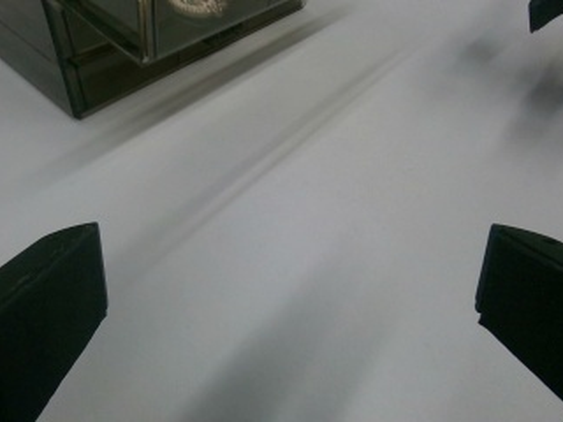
> distance from camera to the spot at <233, 123>?
24.4 cm
> How much distance separates the camera from the spot at <204, 211>?
20.0 cm
> Work out how far the spot at <85, 375> is from the camera's viewpoint.
14.5 cm
